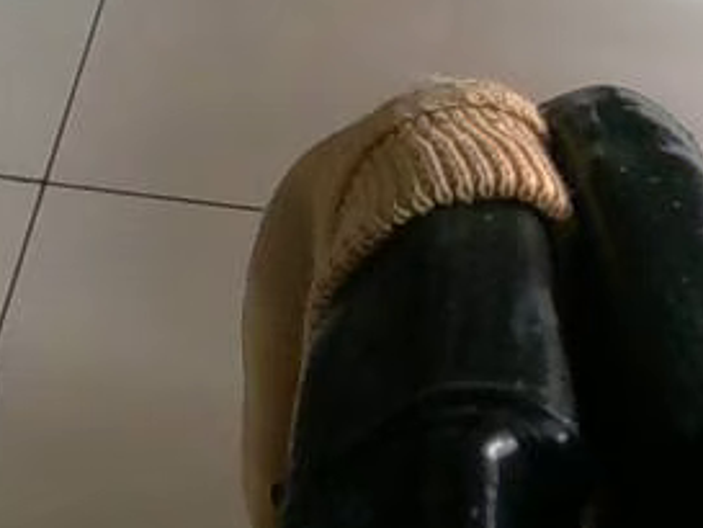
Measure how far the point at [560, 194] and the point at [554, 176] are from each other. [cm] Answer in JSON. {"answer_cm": 0.2}
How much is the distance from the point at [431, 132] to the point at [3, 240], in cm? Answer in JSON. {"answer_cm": 77.8}
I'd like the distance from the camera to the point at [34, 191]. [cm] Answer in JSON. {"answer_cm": 80.8}
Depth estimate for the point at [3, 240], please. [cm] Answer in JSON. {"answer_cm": 79.8}
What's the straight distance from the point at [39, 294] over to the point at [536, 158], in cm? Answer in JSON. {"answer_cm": 76.2}
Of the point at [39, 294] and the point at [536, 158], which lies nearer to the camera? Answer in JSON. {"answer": "point at [536, 158]"}
